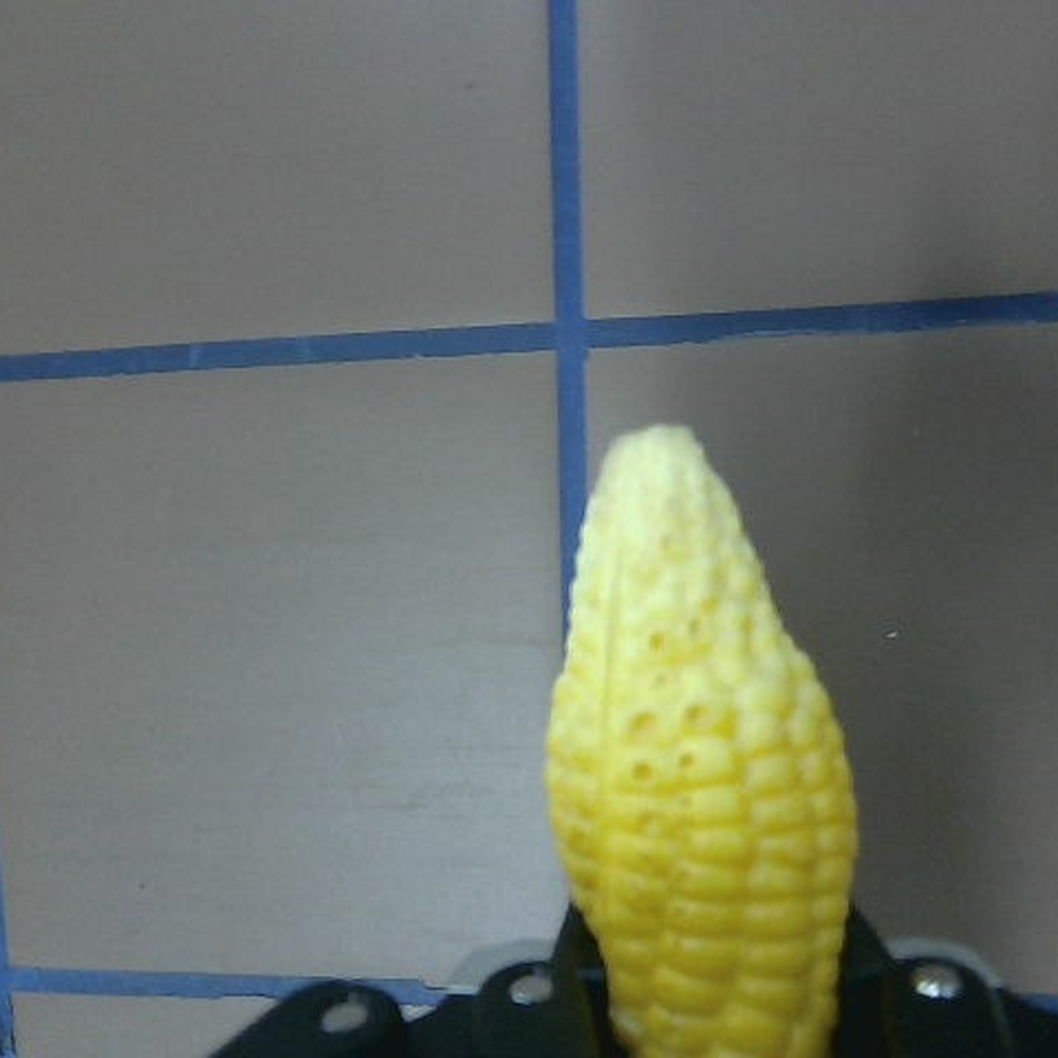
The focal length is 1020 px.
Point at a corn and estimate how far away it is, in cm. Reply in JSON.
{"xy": [704, 814], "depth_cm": 12.7}
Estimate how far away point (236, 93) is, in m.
0.37
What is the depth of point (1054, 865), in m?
0.34
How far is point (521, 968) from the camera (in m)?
0.12
